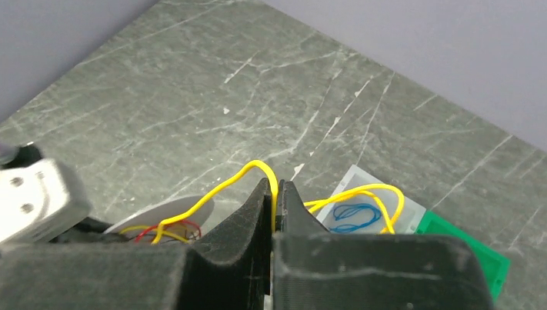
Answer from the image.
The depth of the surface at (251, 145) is 0.600 metres.
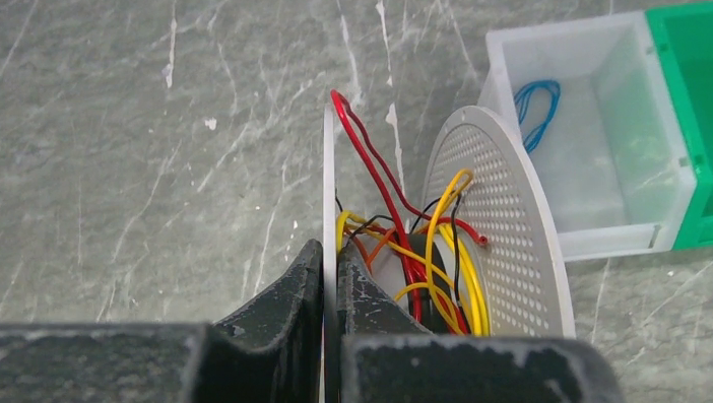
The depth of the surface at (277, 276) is 0.392 metres.
